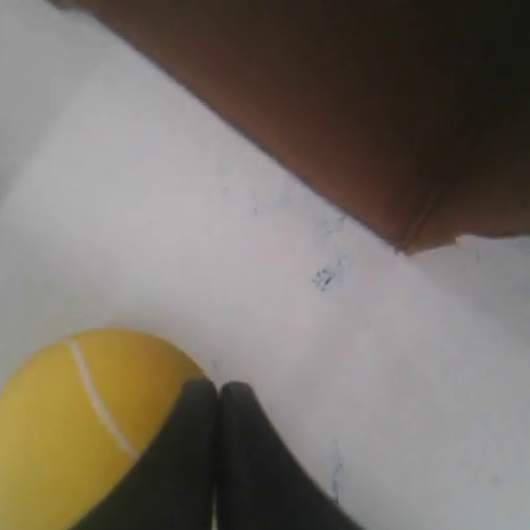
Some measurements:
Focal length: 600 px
Input: Specify the displacement of the fingertips to the box at (446, 119), resolved along the gripper's left-right, up-down and forward-back axes. (in millimeters) Answer in JSON. Positive means right and down and forward.
Output: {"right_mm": 79, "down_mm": -48, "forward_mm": 107}
